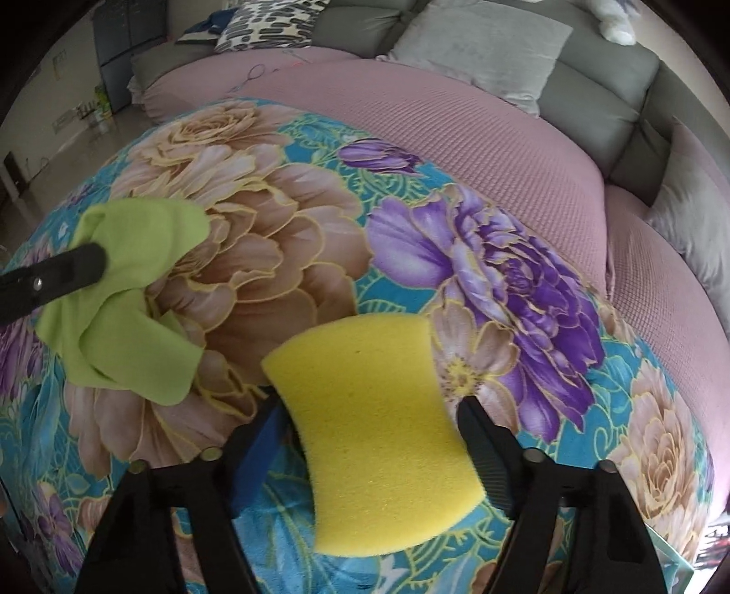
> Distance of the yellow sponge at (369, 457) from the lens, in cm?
approx. 9.4 centimetres
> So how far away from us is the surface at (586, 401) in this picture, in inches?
approx. 5.5 inches
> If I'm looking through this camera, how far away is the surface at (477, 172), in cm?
approx. 24.5 centimetres
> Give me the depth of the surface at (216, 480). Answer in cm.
approx. 6.1 centimetres
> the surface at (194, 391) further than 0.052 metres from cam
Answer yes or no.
yes
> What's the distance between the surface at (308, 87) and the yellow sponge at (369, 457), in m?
approx. 0.491 metres
